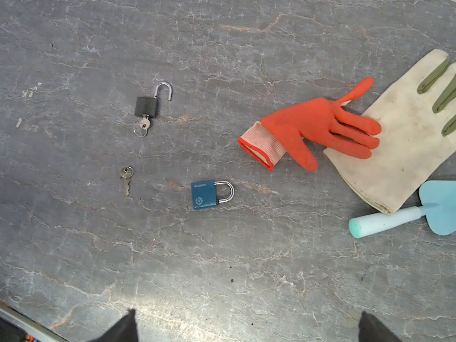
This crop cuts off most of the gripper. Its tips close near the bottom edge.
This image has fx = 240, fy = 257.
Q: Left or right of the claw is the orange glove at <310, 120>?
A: right
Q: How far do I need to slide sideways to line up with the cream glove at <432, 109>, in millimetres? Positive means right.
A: 280
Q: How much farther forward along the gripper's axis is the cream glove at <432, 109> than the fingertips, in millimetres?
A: 314
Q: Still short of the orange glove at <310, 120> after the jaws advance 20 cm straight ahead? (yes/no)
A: Yes.
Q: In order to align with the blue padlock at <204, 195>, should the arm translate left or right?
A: left
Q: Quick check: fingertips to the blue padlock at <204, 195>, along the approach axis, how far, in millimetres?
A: 252
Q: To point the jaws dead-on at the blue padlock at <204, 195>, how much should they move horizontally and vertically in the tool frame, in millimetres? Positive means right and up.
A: (-60, -81)
